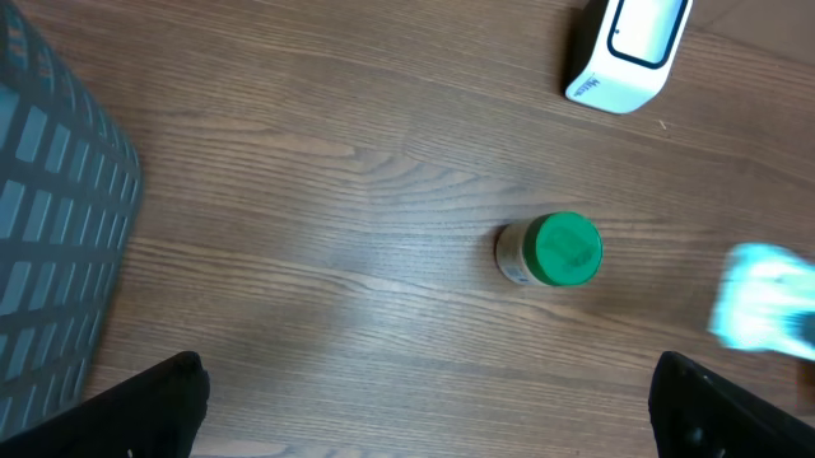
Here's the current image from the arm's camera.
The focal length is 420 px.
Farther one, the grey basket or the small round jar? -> the small round jar
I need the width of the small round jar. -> about 6.0 cm
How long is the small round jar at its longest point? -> about 9.8 cm
